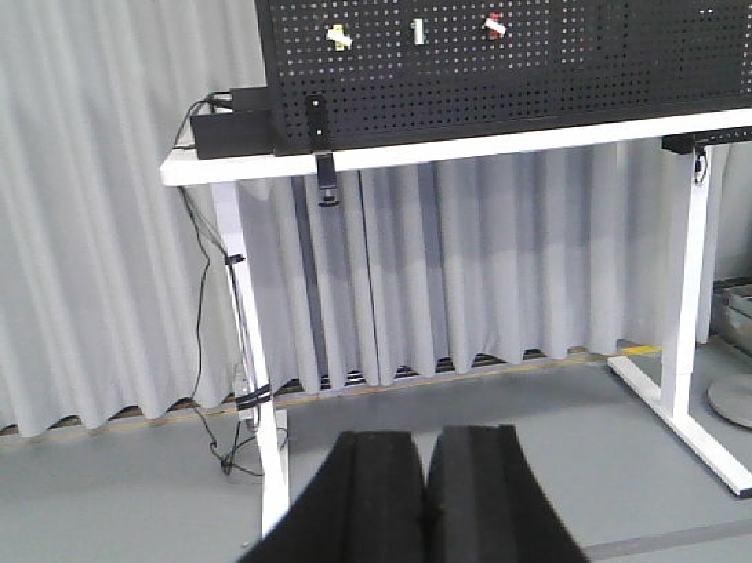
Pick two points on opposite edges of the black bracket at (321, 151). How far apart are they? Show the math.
Physical size ≈ 18.0 cm
Endpoints: (314, 94), (329, 206)
Size in the image = √((329 - 314)² + (206 - 94)²) = 113 px
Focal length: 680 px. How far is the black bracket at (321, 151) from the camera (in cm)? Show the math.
Depth = focal length · physical size / size in the image = 680 · 18.0 / 113 = 108.3 cm
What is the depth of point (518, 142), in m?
1.169
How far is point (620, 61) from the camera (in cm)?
118.0
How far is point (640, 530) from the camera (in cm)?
145.3
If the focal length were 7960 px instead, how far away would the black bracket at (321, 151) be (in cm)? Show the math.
Depth = focal length · physical size / size in the image = 7960 · 18.0 / 113 = 1268.0 cm
